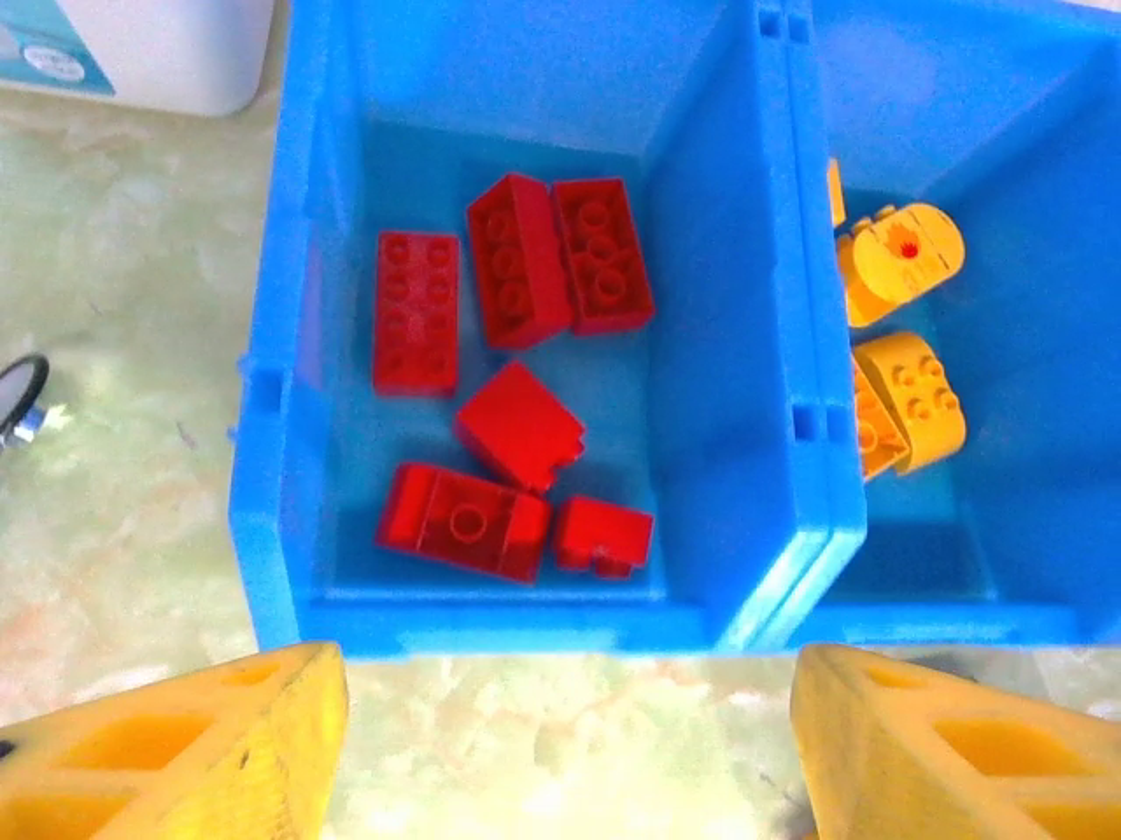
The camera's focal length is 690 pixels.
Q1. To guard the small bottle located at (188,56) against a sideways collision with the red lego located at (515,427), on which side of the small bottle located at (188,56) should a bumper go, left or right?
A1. right

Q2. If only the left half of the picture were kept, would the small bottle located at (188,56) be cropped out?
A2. no

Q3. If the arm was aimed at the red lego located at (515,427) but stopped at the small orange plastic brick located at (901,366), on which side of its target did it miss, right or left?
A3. right

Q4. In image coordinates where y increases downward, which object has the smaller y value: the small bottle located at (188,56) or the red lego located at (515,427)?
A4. the small bottle

